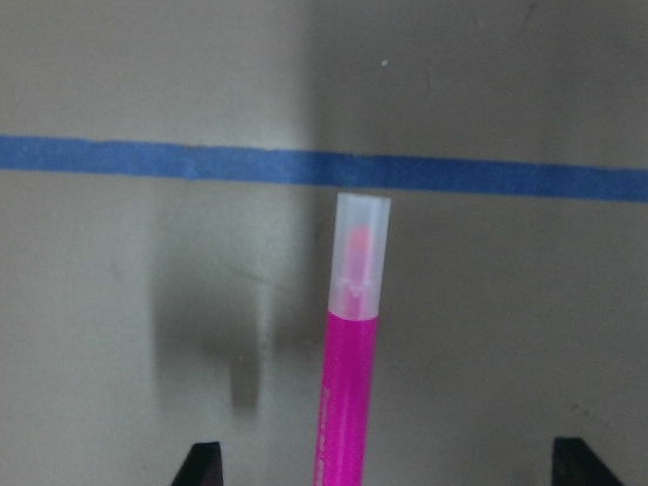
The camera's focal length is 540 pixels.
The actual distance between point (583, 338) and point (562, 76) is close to 0.083 m.
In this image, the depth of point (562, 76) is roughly 0.162 m.
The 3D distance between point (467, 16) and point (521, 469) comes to 0.147 m.
